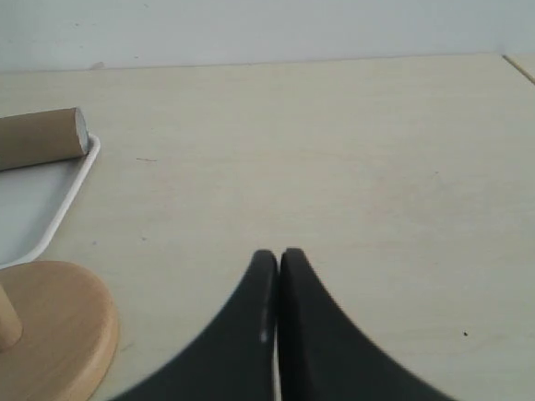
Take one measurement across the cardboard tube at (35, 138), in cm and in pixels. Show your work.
Actual size: about 4.9 cm
Endpoints: (31, 113), (40, 163)
Size in the image = sqrt((40 - 31)^2 + (163 - 113)^2) = 51 px
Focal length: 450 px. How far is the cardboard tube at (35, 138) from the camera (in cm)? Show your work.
Distance = focal length * actual size / size in the image = 450 * 4.9 / 51 = 43.2 cm
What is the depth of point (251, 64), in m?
0.662
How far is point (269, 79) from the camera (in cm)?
61.8
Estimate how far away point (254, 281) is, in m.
0.097
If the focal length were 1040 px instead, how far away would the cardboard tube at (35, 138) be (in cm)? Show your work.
Distance = focal length * actual size / size in the image = 1040 * 4.9 / 51 = 99.9 cm
